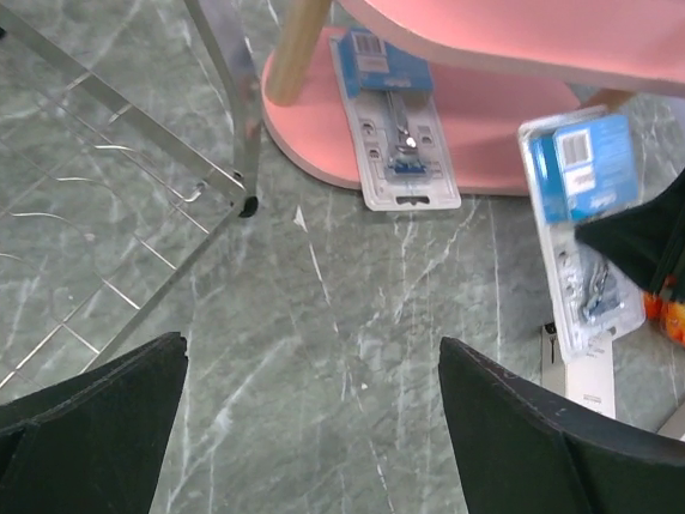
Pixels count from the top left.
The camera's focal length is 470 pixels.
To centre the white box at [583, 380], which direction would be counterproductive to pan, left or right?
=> left
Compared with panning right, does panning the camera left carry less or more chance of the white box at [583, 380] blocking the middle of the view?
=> less
